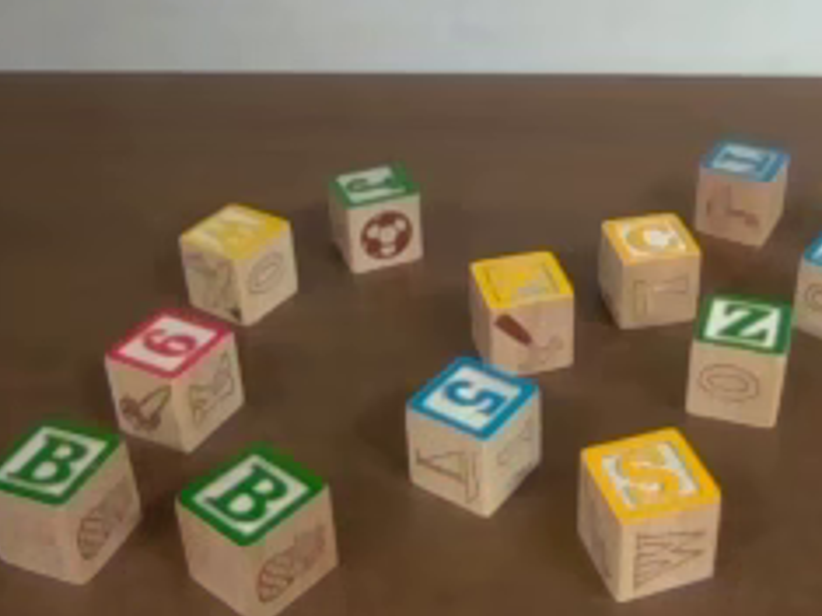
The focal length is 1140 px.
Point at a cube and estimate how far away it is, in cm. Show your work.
Pixel: (54, 491)
Edges: (3, 559), (122, 441)
Apparent size = √((122 − 3)² + (559 − 441)²) = 168 px
Actual size ≈ 4.7 cm
Depth = focal length × actual size ÷ apparent size = 1140 × 4.7 ÷ 168 = 31.9 cm
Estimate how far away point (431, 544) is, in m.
0.328
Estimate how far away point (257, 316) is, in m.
0.425
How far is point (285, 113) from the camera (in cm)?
58.1
